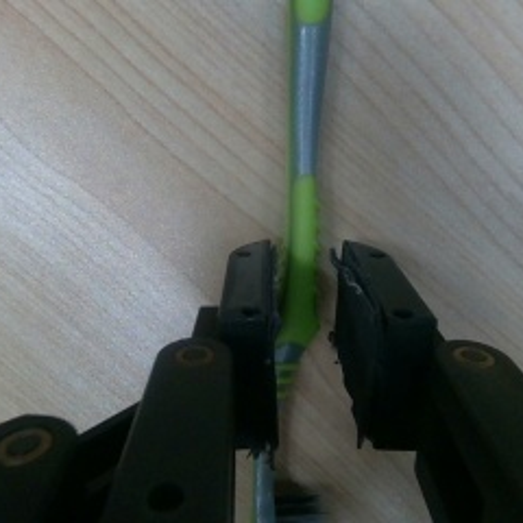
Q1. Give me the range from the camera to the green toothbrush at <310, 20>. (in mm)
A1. 100 millimetres

